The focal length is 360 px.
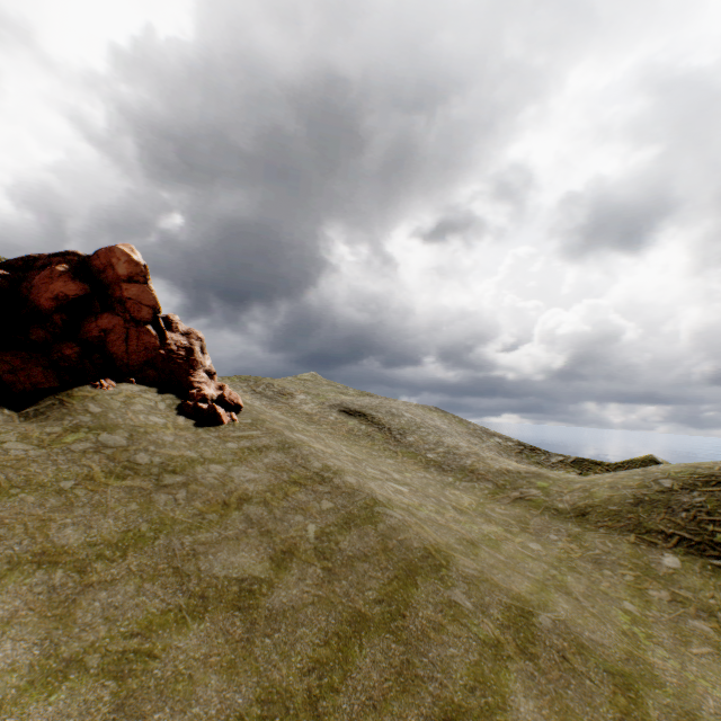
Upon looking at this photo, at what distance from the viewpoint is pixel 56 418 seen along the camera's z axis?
15547 millimetres

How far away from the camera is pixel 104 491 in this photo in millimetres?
12555

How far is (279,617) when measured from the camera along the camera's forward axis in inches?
397

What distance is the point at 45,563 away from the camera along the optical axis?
951cm

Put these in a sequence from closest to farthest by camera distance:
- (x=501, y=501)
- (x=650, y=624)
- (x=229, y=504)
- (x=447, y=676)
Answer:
(x=447, y=676), (x=229, y=504), (x=650, y=624), (x=501, y=501)

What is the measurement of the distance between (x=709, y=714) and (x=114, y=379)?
27331 millimetres

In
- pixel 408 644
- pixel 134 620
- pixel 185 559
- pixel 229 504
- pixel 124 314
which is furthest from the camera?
pixel 124 314

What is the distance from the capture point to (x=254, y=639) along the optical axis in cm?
936

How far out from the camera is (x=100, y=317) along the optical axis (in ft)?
66.4

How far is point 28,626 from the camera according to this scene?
26.2ft

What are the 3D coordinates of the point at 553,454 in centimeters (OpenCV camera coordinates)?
(2748, 1338, 5128)

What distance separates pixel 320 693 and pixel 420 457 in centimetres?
2578

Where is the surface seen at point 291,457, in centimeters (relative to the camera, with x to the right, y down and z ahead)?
(-354, 498, 1842)

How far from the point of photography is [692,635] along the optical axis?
14.7 meters

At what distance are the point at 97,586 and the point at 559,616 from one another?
15.0m

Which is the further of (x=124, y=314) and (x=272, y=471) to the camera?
(x=124, y=314)

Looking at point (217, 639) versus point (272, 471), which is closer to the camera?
point (217, 639)

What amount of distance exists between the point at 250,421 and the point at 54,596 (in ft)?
41.7

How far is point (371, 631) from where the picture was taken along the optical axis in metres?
10.3

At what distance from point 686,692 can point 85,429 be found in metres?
23.5

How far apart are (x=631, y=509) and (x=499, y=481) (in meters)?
8.81

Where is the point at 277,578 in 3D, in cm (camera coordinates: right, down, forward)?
(-259, 683, 1130)

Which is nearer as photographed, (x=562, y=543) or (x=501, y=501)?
(x=562, y=543)
